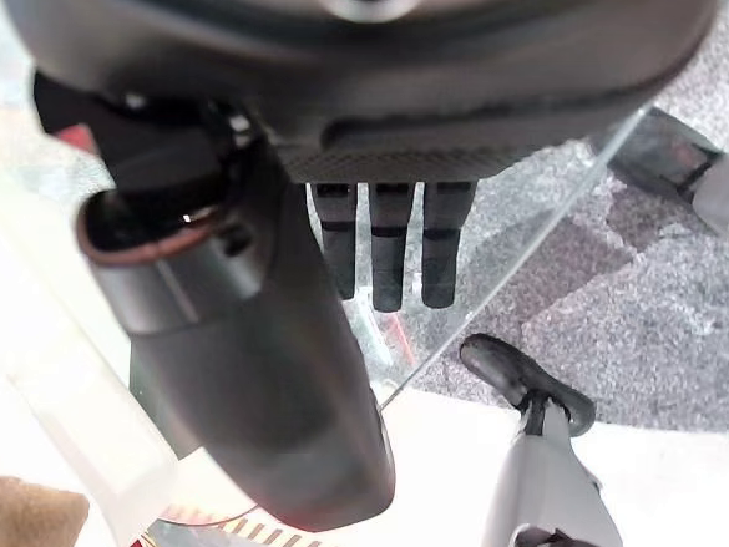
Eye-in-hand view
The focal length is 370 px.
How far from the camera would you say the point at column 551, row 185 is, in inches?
About 21.1 in

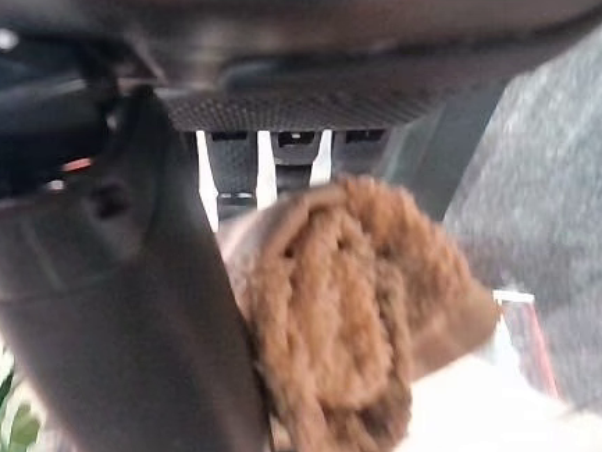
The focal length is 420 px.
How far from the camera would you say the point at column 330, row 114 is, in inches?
About 3.0 in

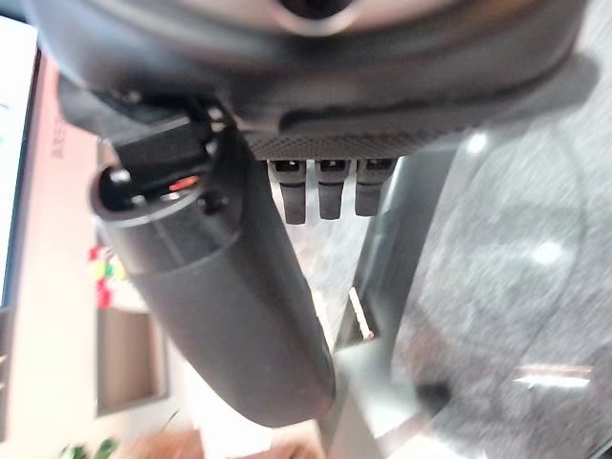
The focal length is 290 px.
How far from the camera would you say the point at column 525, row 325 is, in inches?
About 9.7 in

